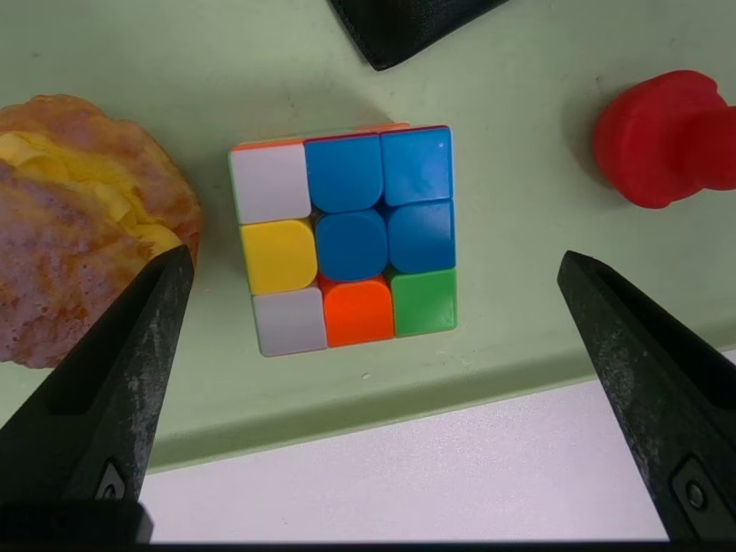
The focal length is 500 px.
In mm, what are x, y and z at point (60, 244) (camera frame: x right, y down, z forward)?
(-74, -8, 114)

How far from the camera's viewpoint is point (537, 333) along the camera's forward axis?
0.21m

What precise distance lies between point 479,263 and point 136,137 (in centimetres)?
13.0

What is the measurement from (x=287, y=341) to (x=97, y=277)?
51mm

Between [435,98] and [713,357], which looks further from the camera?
[435,98]

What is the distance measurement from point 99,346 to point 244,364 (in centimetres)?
10.9

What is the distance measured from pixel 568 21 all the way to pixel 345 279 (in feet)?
0.41

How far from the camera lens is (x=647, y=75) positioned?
0.19m

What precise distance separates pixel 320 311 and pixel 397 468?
11.9 centimetres

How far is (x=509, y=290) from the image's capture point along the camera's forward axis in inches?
8.00

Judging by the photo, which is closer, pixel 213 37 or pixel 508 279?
pixel 213 37

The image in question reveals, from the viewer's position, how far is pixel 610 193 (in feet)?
0.65

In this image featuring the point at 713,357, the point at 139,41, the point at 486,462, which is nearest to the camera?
the point at 713,357

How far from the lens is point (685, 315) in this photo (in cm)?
22.3

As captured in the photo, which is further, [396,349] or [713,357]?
[396,349]

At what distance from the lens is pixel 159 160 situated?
0.468 ft

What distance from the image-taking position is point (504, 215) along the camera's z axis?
19.3 cm

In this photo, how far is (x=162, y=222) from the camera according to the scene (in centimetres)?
13.9

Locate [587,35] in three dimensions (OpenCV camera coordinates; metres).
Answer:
(0.077, -0.085, 0.180)

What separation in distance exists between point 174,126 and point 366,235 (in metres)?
0.08

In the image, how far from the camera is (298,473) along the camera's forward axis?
0.689ft

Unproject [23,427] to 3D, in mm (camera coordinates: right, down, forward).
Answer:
(-50, 22, 68)

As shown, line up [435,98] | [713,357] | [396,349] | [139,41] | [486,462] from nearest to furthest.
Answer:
1. [713,357]
2. [139,41]
3. [435,98]
4. [396,349]
5. [486,462]
